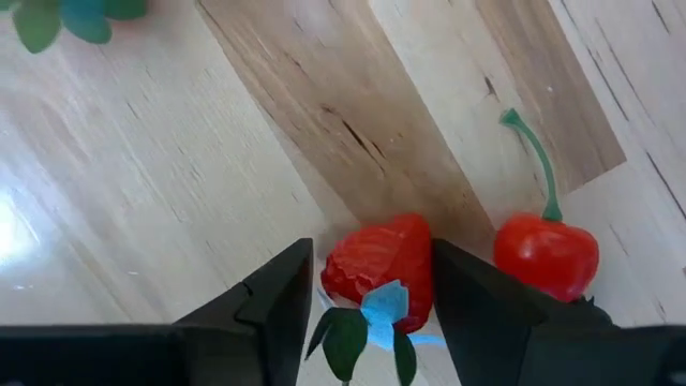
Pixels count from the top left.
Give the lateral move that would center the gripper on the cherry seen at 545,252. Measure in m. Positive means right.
0.043
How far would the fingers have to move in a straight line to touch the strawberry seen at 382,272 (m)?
0.019
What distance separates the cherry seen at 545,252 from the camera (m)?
0.092
